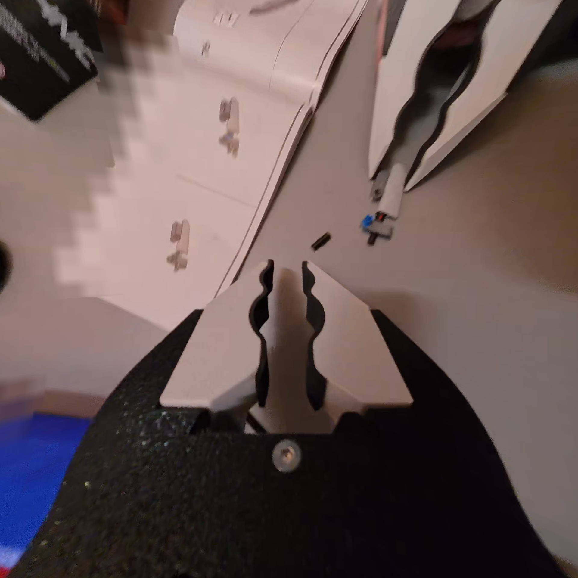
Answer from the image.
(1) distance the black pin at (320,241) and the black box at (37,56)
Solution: 9.6 in
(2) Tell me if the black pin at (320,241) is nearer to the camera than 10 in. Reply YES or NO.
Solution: YES
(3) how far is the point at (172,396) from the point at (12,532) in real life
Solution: 3.3 in
